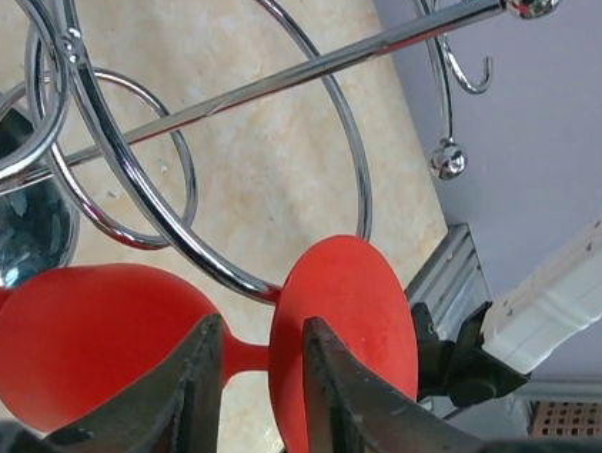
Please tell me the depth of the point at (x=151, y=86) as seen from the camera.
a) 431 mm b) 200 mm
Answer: a) 431 mm
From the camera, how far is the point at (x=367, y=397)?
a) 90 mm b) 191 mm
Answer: a) 90 mm
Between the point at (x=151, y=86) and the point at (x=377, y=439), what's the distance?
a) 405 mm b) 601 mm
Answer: a) 405 mm
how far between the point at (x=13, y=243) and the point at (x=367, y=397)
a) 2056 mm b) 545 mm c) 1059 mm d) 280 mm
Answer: d) 280 mm
